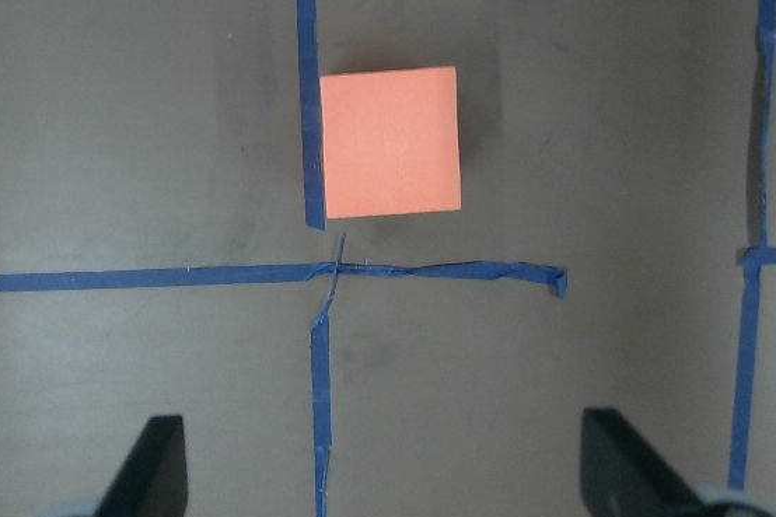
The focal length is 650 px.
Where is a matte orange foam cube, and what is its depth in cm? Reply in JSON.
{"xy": [388, 121], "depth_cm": 28.0}
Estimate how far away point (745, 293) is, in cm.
35.5
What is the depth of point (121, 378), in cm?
35.9
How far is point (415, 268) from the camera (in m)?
0.35
